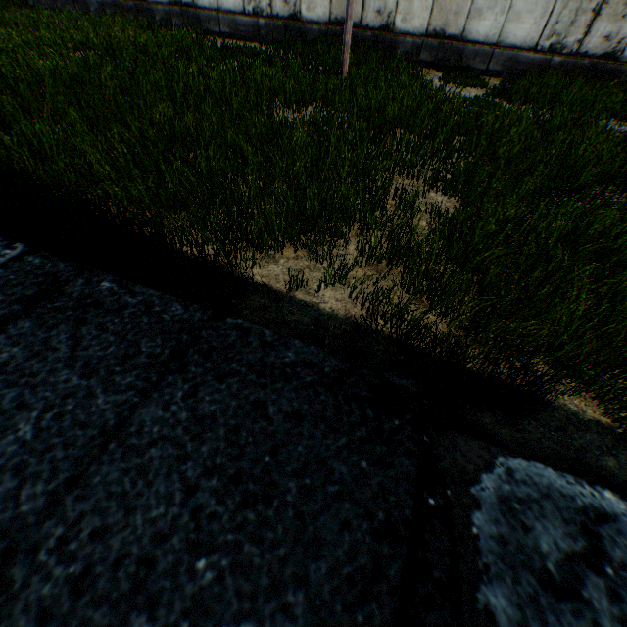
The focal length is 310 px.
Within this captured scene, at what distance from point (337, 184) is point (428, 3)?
10.7 metres

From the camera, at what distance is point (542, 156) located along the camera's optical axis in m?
5.80

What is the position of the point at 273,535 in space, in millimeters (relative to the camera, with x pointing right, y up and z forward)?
(-212, -1185, 1675)

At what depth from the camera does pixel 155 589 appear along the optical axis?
151cm

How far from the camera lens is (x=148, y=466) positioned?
186cm

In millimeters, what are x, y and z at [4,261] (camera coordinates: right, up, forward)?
(-2912, 494, 2953)

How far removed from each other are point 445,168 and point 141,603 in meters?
7.13

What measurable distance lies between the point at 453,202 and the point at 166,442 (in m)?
5.54

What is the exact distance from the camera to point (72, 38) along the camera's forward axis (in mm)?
10766

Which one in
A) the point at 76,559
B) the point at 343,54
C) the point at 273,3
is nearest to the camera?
the point at 76,559

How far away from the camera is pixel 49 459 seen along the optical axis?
1.86 metres

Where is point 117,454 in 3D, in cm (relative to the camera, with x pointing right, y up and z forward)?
(-119, -85, 190)

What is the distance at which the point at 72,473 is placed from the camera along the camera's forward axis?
1819 millimetres

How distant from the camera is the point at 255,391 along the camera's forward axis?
221 centimetres

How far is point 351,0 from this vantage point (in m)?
8.12

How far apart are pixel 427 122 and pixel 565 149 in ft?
8.90

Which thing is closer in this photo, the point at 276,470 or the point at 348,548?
the point at 348,548

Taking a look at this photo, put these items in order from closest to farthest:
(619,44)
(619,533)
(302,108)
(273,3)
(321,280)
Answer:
(619,533) < (321,280) < (302,108) < (619,44) < (273,3)

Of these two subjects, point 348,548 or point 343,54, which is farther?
point 343,54

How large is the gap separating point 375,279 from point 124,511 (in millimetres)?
3328

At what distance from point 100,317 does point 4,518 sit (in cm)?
139

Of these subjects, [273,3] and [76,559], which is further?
[273,3]

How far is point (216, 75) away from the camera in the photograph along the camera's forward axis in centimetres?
852
